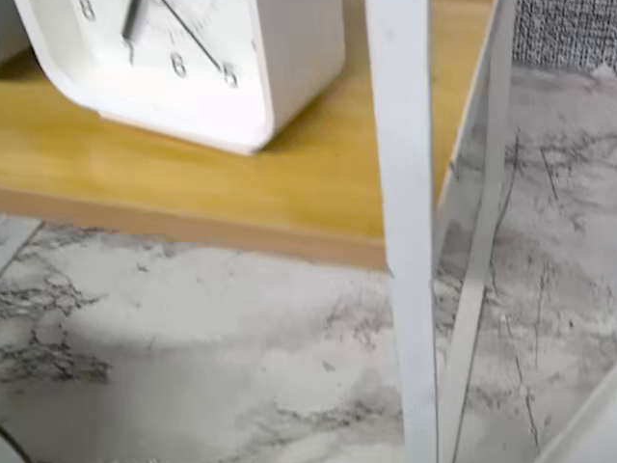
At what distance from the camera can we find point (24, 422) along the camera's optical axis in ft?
1.159

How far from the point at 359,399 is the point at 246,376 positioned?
6.1cm

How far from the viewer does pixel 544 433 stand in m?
0.288

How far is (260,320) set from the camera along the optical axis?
1.203 feet

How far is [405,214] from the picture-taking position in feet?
0.479

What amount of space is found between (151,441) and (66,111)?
0.540ft

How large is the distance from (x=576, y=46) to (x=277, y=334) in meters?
0.329

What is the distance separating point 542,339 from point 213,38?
229 millimetres

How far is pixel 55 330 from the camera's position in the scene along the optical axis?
39.1 centimetres

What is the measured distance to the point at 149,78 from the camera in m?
0.199

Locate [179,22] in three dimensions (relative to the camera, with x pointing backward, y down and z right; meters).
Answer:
(-0.180, -0.052, -0.032)

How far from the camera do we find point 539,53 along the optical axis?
0.509 m

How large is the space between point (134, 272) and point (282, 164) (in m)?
0.240

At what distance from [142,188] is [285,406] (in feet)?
0.540

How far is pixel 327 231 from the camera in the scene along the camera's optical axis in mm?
172

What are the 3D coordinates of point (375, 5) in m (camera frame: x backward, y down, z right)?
(-0.116, -0.038, 0.013)

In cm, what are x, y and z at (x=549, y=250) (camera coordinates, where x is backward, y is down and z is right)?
(-36.1, 1.0, 14.3)

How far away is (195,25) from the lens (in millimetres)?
178

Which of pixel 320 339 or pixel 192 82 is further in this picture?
pixel 320 339
